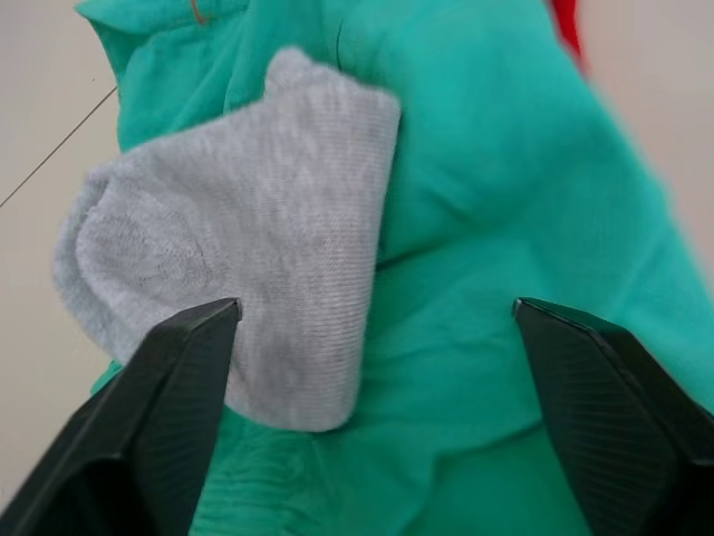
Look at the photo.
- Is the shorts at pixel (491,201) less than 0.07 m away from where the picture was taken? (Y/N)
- N
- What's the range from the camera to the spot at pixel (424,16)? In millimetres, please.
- 107 mm
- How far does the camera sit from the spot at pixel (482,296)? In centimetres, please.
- 10 cm
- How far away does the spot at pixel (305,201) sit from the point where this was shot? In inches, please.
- 4 in
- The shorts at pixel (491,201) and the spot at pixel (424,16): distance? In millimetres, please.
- 49 mm
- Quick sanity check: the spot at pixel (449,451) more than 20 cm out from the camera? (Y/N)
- N
